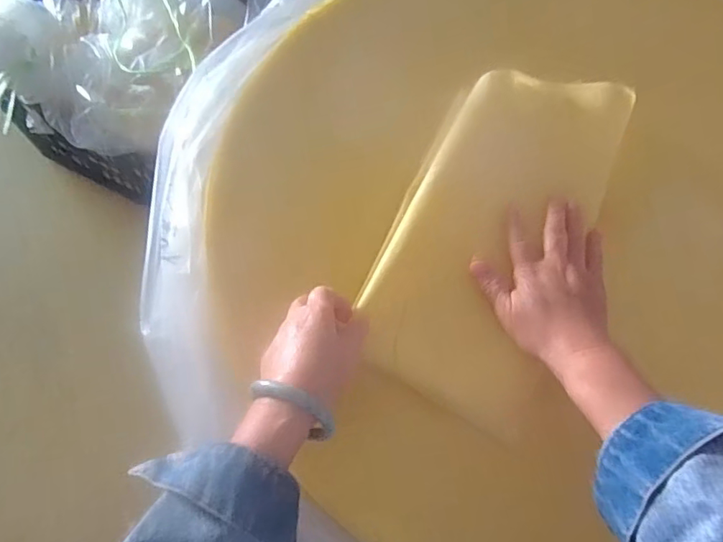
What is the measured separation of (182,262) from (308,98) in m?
0.252

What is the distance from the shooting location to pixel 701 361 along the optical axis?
70.8 centimetres

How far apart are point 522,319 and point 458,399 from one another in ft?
0.284

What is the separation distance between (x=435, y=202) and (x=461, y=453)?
0.219 m

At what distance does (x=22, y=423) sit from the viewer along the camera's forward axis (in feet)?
3.764

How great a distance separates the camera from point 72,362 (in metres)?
1.229

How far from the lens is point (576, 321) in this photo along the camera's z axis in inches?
16.30

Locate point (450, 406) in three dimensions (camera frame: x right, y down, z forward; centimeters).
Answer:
(7.5, 11.6, 44.8)

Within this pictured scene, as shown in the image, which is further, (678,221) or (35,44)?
(35,44)

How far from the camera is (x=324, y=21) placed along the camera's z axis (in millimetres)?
583

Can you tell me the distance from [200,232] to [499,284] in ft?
0.907

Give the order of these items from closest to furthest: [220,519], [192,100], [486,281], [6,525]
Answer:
1. [220,519]
2. [486,281]
3. [192,100]
4. [6,525]

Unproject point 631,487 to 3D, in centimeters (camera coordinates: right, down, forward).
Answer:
(17.0, 13.6, 33.6)

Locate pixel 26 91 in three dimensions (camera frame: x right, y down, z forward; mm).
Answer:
(-524, -281, 805)

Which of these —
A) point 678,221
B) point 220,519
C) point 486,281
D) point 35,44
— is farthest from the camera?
point 35,44

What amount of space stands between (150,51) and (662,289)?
0.845 metres

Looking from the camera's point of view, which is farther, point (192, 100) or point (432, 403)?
point (192, 100)

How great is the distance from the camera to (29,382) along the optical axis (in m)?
1.134

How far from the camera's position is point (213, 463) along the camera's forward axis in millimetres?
328

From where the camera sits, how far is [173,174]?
0.503m

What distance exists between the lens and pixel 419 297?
1.490 feet

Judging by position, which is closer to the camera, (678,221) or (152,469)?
(152,469)

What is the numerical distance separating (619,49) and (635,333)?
15.22 inches
